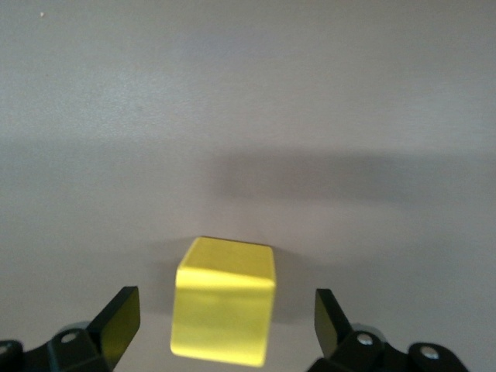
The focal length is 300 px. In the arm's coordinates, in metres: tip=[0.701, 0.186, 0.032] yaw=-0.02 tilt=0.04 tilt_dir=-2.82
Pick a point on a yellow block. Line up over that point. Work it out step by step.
Yellow block: at (225, 312)
Spot straight below the gripper: (230, 296)
Error right in the image ≈ -0.001 m
Error up in the image ≈ -0.001 m
Image right, in the arm's axes = (cos(yaw), sin(yaw)) = (cos(-0.02), sin(-0.02)) = (1.000, -0.020)
Image up, in the arm's axes = (-sin(yaw), cos(yaw)) = (0.020, 1.000)
Move = error right × image right + error up × image up = -0.001 × (1.000, -0.020) + (-0.001) × (0.020, 1.000) = (-0.001, -0.001) m
Target = tip + move = (0.701, 0.186) + (-0.001, -0.001) = (0.700, 0.185) m
Distance to move = √((-0.001)² + (-0.001)²) = 0.001 m
Lined up to begin with (within 0.02 m)? 0.001 < 0.02, so yes
